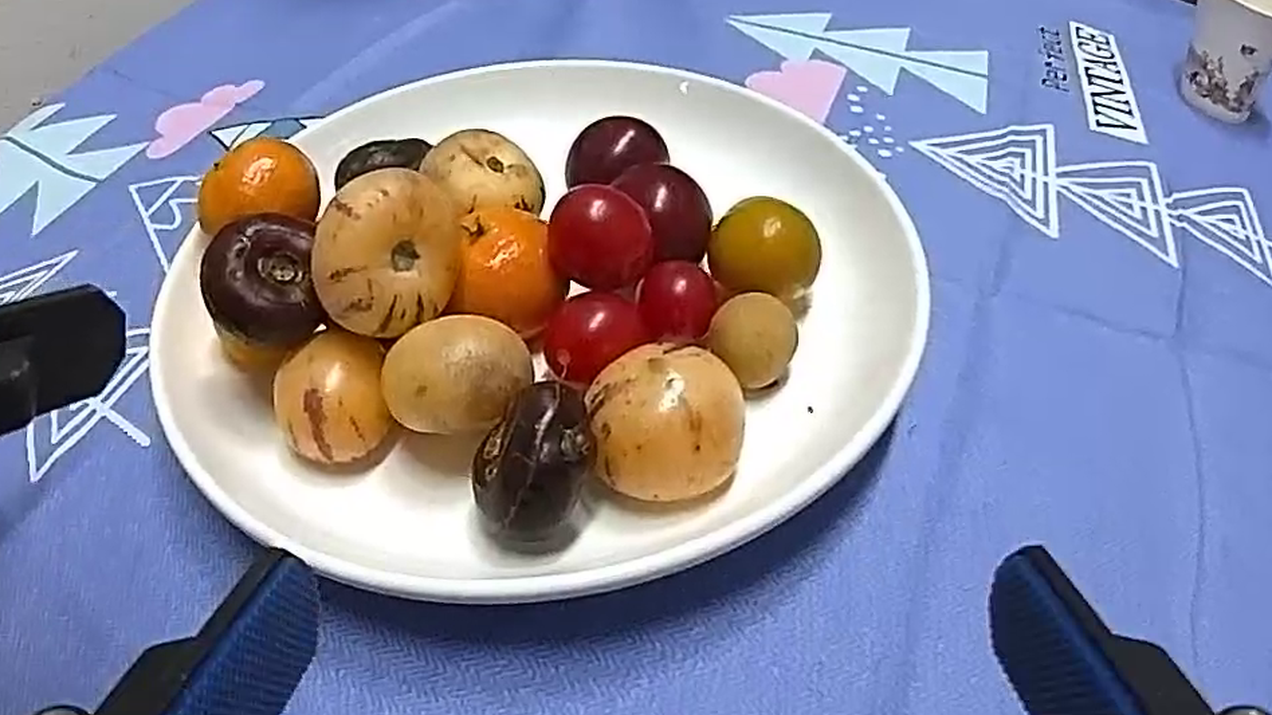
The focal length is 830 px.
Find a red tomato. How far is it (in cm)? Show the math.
Location: (600, 228)
Edges: (548, 237), (651, 237)
Span in the image = 651 - 548 = 103 px
Physical span ≈ 3.1 cm
Distance from the camera = focal length · physical span / span in the image = 830 · 3.1 / 103 = 25.0 cm
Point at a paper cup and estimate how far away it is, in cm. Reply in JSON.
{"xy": [1241, 23], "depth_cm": 37.7}
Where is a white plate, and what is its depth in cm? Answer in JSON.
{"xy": [392, 525], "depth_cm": 21.6}
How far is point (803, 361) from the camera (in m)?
0.259
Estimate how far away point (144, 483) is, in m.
0.230
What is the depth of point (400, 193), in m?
0.210
